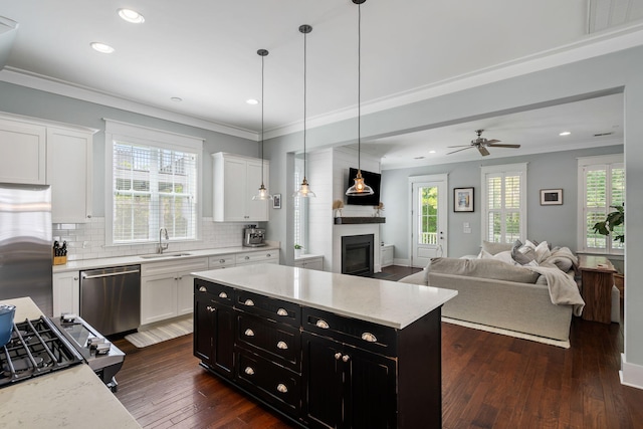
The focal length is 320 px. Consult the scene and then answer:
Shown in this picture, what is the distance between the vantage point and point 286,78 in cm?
359

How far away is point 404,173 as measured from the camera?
8.94 m

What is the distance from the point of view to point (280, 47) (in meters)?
2.94

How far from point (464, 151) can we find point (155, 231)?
249 inches

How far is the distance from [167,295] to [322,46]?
3457mm

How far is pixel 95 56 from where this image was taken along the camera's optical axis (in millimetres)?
3068

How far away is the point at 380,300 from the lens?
205cm

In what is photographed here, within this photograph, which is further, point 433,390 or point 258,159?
point 258,159

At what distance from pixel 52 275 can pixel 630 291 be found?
5327 millimetres

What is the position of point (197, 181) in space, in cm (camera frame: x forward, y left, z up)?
(500, 195, 52)

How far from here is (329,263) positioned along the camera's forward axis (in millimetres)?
6164

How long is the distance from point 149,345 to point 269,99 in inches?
129

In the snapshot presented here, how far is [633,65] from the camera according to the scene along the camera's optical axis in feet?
8.67

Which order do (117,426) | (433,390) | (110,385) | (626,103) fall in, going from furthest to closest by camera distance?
(626,103) → (433,390) → (110,385) → (117,426)

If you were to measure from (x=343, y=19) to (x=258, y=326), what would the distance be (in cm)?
246

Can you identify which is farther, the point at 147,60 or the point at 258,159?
the point at 258,159

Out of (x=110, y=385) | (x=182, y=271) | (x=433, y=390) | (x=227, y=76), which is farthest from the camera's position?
(x=182, y=271)

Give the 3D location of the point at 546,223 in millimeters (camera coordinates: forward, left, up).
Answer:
(6820, -4807, -194)

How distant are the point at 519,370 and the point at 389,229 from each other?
6297 mm

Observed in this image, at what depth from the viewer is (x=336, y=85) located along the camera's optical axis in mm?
3744

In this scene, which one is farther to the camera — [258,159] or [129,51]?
[258,159]

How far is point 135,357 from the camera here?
325 centimetres

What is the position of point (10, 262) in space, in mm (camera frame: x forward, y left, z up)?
(2971, 2900, -450)
